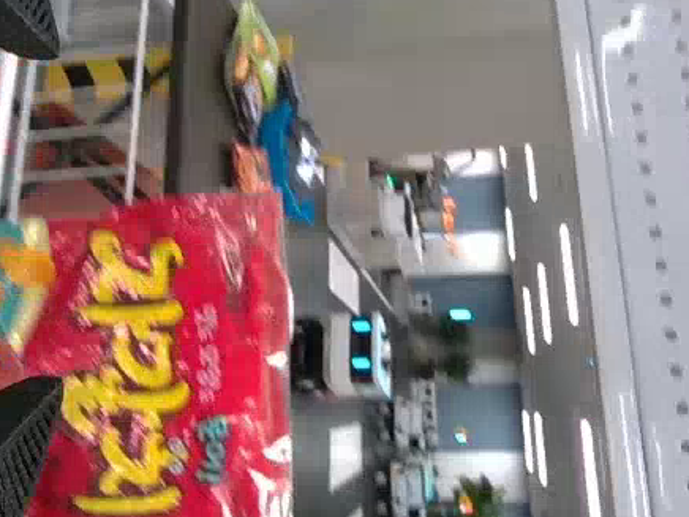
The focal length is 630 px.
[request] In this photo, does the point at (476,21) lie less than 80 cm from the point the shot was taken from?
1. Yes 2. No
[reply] 2. No
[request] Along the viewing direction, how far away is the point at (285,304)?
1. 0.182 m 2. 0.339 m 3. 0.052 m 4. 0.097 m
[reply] 2. 0.339 m
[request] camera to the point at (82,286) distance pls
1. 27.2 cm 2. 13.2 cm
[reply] 1. 27.2 cm
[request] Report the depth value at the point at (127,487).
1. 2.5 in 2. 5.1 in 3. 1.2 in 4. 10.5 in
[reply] 4. 10.5 in
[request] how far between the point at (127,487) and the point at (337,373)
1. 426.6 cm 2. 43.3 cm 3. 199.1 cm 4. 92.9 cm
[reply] 1. 426.6 cm
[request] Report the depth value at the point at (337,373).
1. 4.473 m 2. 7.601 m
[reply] 1. 4.473 m
